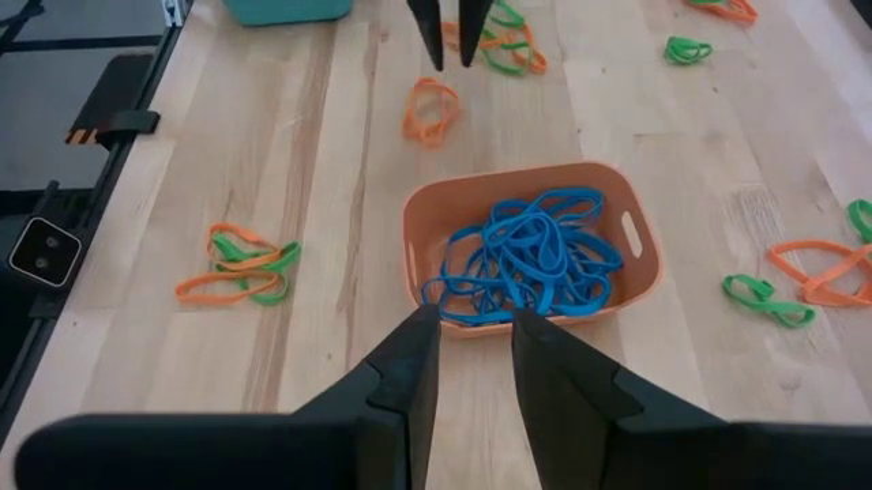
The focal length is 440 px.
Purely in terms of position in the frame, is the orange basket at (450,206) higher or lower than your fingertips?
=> higher
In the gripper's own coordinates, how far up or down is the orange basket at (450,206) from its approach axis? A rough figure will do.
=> down 3 cm
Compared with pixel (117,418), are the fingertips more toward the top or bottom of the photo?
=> top
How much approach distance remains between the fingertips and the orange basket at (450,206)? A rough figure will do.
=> 21 cm
